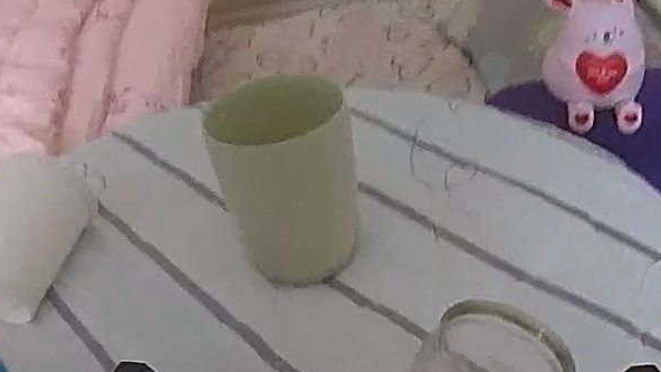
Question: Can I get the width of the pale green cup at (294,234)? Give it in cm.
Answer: I'd say 6.8 cm.

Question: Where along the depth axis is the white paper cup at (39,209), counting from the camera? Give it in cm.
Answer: Close to 37.3 cm.

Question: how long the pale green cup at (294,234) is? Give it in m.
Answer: Around 0.114 m long.

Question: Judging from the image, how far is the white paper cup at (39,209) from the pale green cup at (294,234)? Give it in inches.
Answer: Best guess: 6.3 in.

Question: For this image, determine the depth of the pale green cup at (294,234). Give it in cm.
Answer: It's about 35.4 cm away.

